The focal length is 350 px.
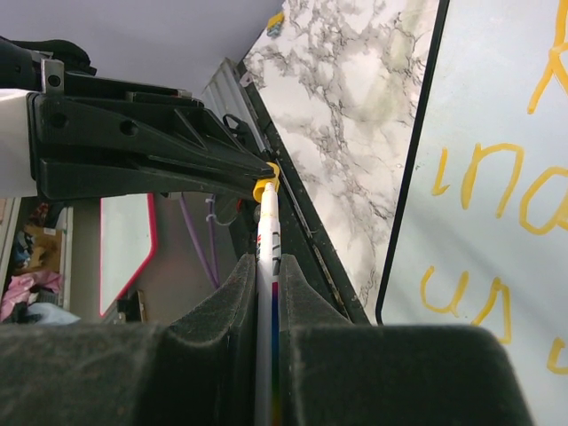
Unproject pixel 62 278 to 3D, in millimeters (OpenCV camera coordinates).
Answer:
(-1245, 352, 1918)

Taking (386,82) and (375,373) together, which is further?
(386,82)

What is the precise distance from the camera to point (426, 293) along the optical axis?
0.815ft

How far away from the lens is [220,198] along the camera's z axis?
60.1cm

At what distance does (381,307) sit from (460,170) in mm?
134

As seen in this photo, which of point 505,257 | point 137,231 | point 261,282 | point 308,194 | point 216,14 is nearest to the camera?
point 261,282

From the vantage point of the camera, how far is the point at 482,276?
212mm

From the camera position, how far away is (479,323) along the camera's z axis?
0.221 metres

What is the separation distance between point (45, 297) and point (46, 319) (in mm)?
150

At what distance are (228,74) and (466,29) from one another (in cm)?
57.4

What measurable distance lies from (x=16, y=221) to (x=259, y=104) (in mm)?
2049

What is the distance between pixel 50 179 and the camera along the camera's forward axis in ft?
0.607

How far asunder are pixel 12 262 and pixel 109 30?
5.839ft

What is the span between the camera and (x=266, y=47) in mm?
606

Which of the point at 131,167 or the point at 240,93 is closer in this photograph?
the point at 131,167

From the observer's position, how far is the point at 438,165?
0.711ft

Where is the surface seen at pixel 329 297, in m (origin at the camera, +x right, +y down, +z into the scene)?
(0.050, 0.095, 0.400)

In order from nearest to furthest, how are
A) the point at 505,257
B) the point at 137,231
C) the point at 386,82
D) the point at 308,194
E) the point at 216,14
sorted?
the point at 505,257
the point at 386,82
the point at 308,194
the point at 216,14
the point at 137,231

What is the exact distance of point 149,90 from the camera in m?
0.226

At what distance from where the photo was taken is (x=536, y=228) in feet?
0.597

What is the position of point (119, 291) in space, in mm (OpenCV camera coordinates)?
(-377, 173, 782)

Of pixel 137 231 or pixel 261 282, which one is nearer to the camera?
pixel 261 282

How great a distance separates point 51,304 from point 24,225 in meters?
0.597
